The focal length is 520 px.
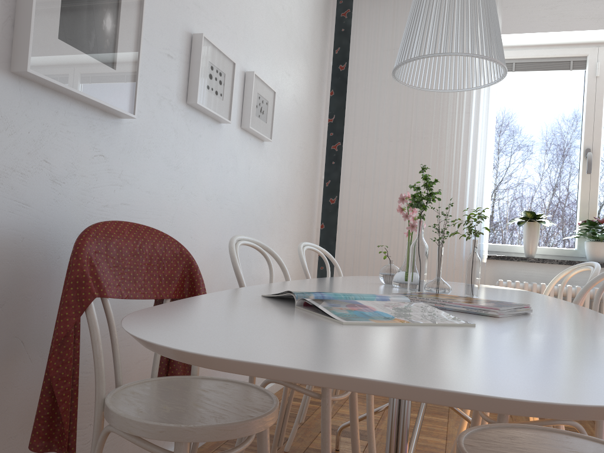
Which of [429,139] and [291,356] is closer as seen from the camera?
[291,356]

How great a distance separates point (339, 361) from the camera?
0.55 m

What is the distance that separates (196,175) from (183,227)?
227mm

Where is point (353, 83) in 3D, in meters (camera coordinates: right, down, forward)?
(0.37, -1.10, 3.78)

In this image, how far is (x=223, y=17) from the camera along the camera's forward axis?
7.40 feet

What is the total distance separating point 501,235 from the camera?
12.3ft

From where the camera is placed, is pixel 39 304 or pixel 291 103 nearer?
pixel 39 304

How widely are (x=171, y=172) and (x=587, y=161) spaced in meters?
2.88

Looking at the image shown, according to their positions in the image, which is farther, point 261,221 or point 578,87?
point 578,87

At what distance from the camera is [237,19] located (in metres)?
2.39

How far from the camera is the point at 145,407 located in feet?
3.79

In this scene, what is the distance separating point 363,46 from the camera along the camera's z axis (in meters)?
3.78

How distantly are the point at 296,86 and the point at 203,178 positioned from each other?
52.1 inches

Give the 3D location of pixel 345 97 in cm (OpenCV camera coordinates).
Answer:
(32, -103, 390)

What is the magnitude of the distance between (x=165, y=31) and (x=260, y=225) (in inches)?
47.6

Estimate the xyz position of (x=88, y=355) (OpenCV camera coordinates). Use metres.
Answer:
(-0.64, 0.36, 1.56)

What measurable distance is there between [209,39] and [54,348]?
1.37 m

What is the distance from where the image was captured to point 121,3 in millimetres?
1538

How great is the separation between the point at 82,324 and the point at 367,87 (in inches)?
111

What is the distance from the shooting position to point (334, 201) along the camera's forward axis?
3873 mm

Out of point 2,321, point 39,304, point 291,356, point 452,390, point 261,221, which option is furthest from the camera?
point 261,221

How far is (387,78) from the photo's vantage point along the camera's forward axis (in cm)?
370

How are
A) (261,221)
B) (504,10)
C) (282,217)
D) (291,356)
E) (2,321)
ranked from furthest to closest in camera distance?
(504,10)
(282,217)
(261,221)
(2,321)
(291,356)
